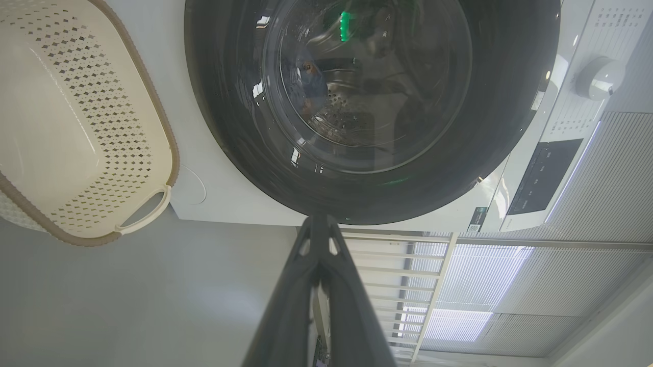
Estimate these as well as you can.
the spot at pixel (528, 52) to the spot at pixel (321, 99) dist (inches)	10.9
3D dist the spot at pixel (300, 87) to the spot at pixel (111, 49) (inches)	10.5
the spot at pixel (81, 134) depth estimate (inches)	15.1
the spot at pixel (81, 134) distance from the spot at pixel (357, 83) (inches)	17.9
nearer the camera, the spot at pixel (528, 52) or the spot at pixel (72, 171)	spot at pixel (528, 52)
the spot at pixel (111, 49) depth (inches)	12.8
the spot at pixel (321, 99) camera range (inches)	16.1
